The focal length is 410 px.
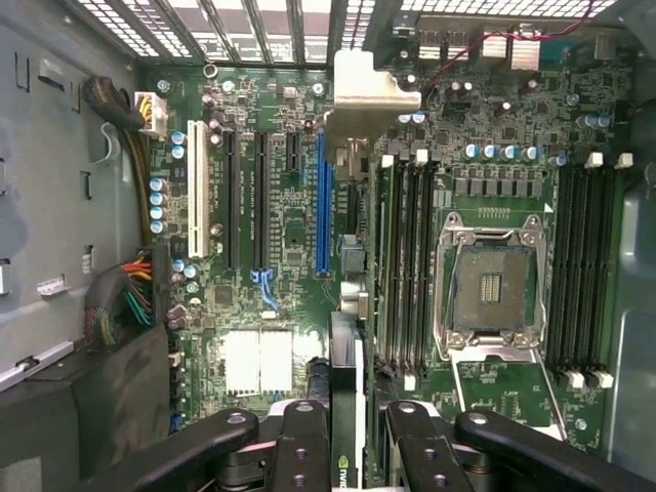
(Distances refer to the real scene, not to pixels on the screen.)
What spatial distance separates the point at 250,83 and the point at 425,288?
178 mm

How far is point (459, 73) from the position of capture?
0.263 m

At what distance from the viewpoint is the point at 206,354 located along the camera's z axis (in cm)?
27.6

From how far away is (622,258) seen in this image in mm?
277

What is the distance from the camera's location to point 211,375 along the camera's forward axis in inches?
10.94

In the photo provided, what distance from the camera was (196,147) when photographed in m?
0.253

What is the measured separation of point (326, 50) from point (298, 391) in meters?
0.220

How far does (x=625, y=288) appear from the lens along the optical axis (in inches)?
10.81

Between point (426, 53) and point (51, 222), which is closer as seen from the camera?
point (51, 222)

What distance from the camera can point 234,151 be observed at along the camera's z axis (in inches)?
10.09

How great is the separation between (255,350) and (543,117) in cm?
25.0

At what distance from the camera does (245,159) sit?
266mm

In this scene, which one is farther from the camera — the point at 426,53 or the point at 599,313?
the point at 599,313

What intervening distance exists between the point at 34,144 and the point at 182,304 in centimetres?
13.5

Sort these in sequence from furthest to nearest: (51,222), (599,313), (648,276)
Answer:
1. (599,313)
2. (648,276)
3. (51,222)

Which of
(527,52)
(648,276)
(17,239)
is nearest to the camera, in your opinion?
(17,239)

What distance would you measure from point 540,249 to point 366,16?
7.45 inches

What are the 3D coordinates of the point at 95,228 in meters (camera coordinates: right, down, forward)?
(-0.125, -0.012, 0.217)

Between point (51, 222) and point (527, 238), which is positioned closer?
point (51, 222)

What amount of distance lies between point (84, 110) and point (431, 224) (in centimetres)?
21.1

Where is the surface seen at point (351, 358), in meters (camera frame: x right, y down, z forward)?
(0.008, 0.036, 0.135)

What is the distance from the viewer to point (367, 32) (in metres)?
0.207

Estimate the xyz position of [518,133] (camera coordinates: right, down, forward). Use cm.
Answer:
(12.8, -7.9, 26.9)
